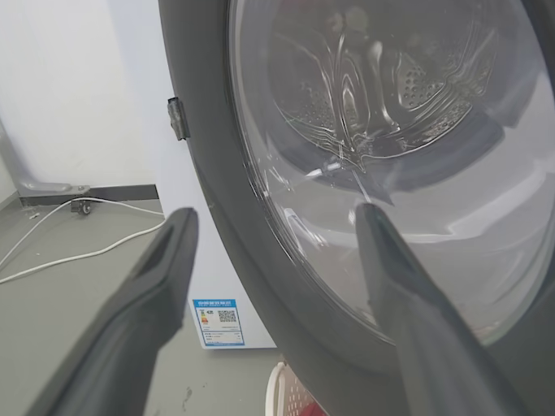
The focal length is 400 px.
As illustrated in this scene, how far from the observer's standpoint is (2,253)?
42.83 inches

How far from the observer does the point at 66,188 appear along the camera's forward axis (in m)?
1.22

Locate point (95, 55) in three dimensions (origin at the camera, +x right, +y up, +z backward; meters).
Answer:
(-0.473, 0.395, -1.028)

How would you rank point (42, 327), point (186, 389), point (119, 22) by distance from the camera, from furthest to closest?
1. point (42, 327)
2. point (186, 389)
3. point (119, 22)

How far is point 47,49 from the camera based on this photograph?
3.378 feet

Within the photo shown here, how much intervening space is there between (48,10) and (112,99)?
0.841ft

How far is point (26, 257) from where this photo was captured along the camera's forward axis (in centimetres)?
106.4

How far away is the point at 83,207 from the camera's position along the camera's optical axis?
1.22 metres

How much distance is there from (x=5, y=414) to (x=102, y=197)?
70.4 cm

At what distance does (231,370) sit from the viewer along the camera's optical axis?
0.69 metres

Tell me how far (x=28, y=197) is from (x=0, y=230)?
0.13 meters

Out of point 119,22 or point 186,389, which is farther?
point 186,389

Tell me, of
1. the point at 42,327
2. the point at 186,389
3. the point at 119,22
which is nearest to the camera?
the point at 119,22

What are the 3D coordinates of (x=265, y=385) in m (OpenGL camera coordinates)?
(-0.021, -0.287, -0.656)

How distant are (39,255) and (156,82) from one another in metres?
0.83

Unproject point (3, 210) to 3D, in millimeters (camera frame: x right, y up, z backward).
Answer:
(-803, -6, -1184)

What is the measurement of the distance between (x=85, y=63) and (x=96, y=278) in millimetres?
556

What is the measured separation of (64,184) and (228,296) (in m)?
0.86

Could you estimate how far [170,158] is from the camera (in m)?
0.50

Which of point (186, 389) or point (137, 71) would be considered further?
point (186, 389)

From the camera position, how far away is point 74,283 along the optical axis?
0.95m

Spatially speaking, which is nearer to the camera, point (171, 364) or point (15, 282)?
point (171, 364)

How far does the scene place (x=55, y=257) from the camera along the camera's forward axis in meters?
1.05
